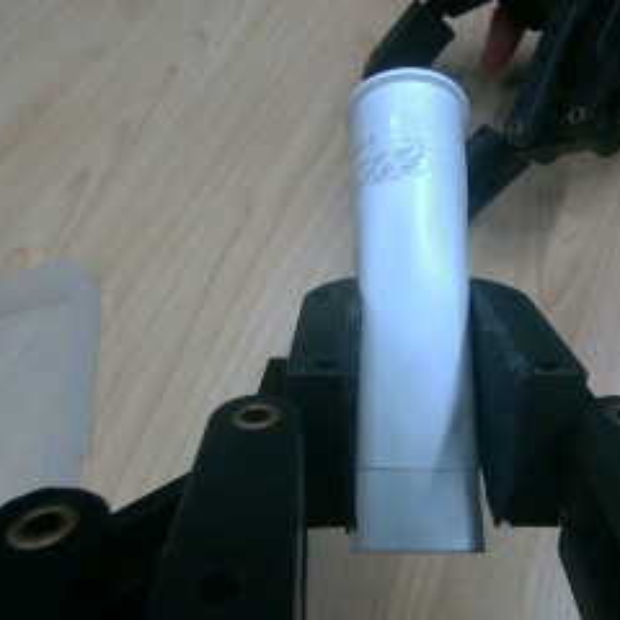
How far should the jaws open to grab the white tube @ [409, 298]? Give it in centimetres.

1.9 centimetres

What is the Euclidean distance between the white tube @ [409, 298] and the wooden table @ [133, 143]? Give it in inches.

9.2 inches

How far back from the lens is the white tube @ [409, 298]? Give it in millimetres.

97 millimetres

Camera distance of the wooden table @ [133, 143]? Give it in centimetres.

27.8 centimetres

